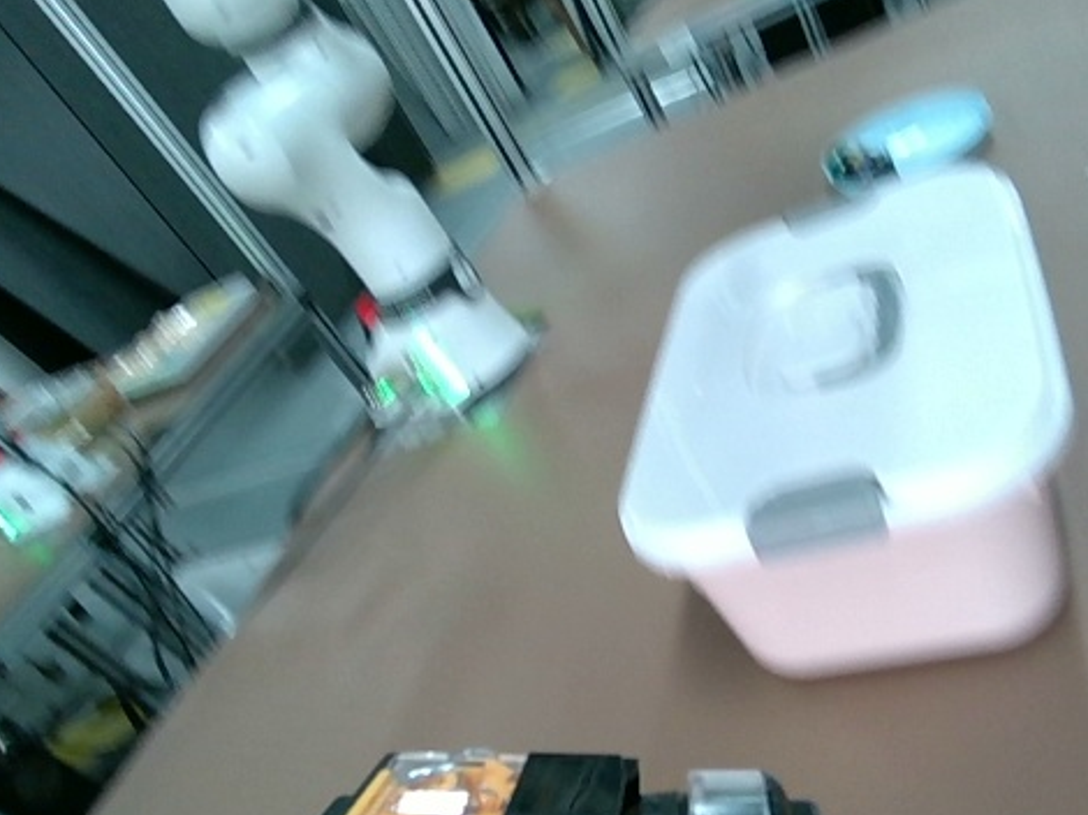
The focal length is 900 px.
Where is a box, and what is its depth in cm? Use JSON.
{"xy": [853, 434], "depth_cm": 48.9}
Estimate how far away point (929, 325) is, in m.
0.526
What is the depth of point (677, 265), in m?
1.081
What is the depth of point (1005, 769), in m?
0.449
